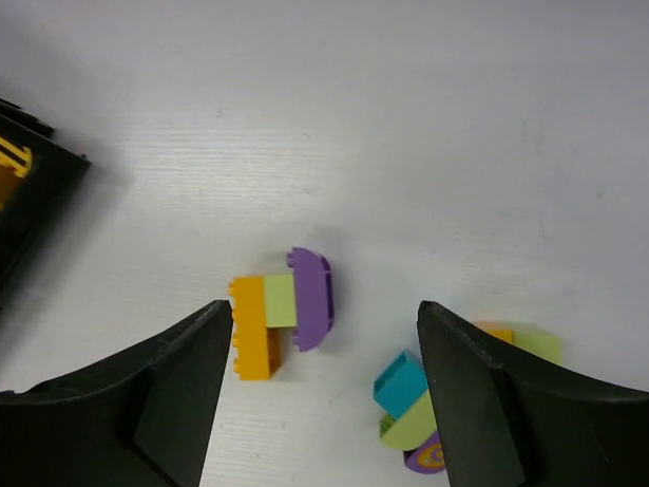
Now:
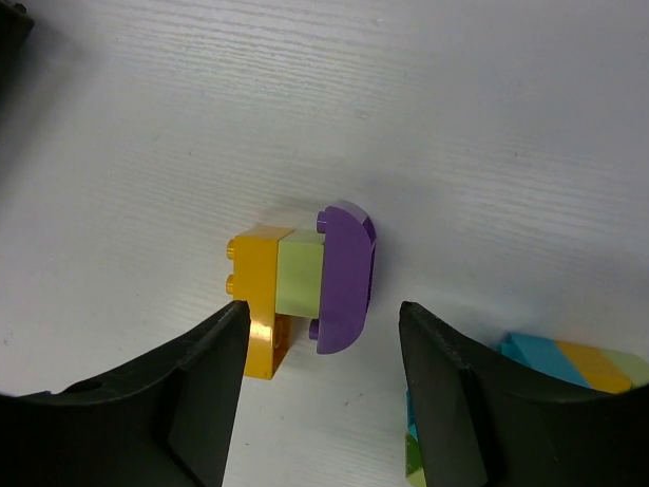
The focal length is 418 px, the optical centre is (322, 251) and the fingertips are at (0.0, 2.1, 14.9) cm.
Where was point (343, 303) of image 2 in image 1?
[312, 312]
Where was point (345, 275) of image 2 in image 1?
[311, 292]
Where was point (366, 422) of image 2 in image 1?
[348, 415]
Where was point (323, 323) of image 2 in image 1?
[301, 330]
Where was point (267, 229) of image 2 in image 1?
[254, 275]
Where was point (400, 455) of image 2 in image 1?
[377, 438]
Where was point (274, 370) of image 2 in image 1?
[271, 375]
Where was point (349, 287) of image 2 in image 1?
[315, 300]
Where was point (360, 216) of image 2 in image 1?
[316, 253]
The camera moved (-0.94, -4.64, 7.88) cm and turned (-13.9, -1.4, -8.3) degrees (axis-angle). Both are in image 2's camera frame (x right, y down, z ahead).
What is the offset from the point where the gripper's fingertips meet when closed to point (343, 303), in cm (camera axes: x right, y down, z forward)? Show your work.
Match in image 1: (312, 312)
Lens distortion: small
Without the rotation = (312, 312) rotated by (13.9, 1.4, 8.3) degrees = (321, 209)
Parallax in y = 209 - 303 = -94 px
Pixels from centre = 209 - 251 = -42 px
Depth = (focal length * move down - pixels from centre * move ahead) / parallax = (418 * (-4.64) - (-42) * 7.88) / (-94) = (-1939.52 - (-330.96)) / (-94) = -1608.56 / (-94) = 17.1 cm
Right of the camera = (x - centre x) * depth / focal length = (343 - 322) * 17.1 / 418 = 0.9 cm
Down from the camera = (y - centre y) * depth / focal length = (303 - 251) * 17.1 / 418 = 2.1 cm
Offset = (right, down, depth) - fingertips = (0.9, 2.1, 17.1) - (0.0, 2.1, 14.9) = (0.9, 0.0, 2.2) cm
Between the fingers? maybe
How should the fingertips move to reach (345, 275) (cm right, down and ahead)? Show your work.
Match in image 1: (311, 292)
Lens distortion: small
Without the rotation = (311, 292) rotated by (13.9, 1.4, 8.3) degrees = (323, 189)
Parallax in y = 189 - 275 = -86 px
Pixels from centre = 189 - 251 = -62 px
Depth = (focal length * move down - pixels from centre * move ahead) / parallax = (418 * (-4.64) - (-62) * 7.88) / (-86) = (-1939.52 - (-488.56)) / (-86) = -1450.96 / (-86) = 16.9 cm
Right of the camera = (x - centre x) * depth / focal length = (345 - 322) * 16.9 / 418 = 0.9 cm
Down from the camera = (y - centre y) * depth / focal length = (275 - 251) * 16.9 / 418 = 1.0 cm
Offset = (right, down, depth) - fingertips = (0.9, 1.0, 16.9) - (0.0, 2.1, 14.9) = (0.9, -1.1, 2.0) cm
Between the fingers? no
